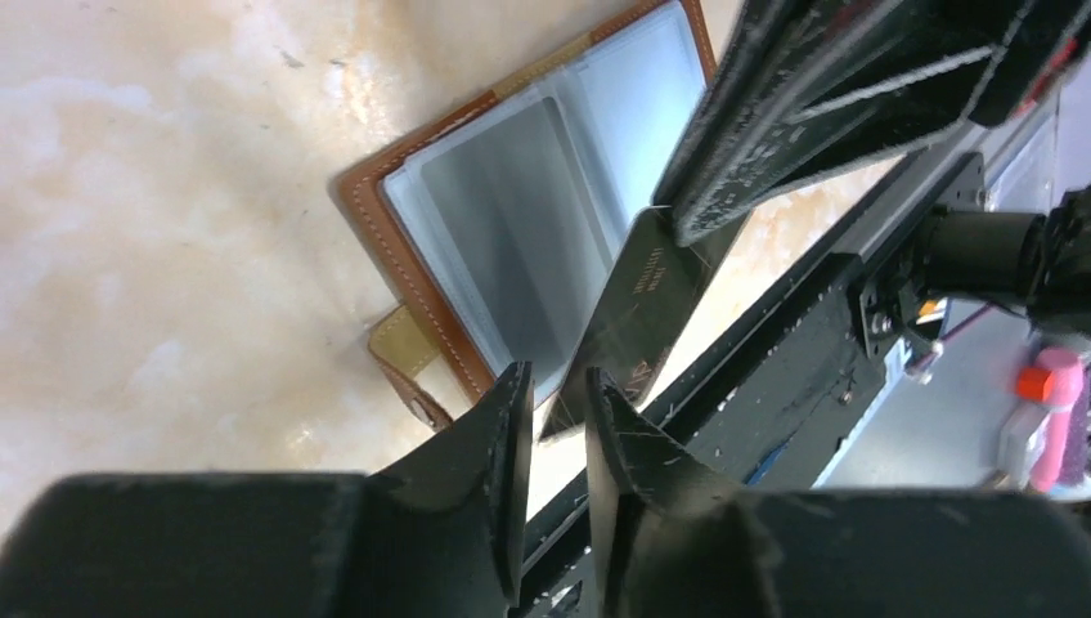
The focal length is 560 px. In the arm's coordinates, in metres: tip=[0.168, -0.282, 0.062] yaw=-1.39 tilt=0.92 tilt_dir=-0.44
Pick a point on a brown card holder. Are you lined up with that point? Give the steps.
Brown card holder: pixel (418, 334)
Where the gripper would land if lowered vertically: (479, 351)
Error right in the picture: about -0.018 m
Error up in the picture: about 0.007 m
Picture right, in the arm's axes = (cos(yaw), sin(yaw)) = (cos(-1.39), sin(-1.39)) = (0.180, -0.984)
Picture up, in the arm's axes = (-sin(yaw), cos(yaw)) = (0.984, 0.180)
Move = error right * picture right + error up * picture up = -0.018 * (0.180, -0.984) + 0.007 * (0.984, 0.180) = (0.004, 0.019) m
Goal = tip + move = (0.168, -0.282) + (0.004, 0.019) = (0.172, -0.263) m
Distance to move = sqrt(0.004^2 + 0.019^2) = 0.019 m
Lined up (within 0.02 m)? 0.019 < 0.02, so yes
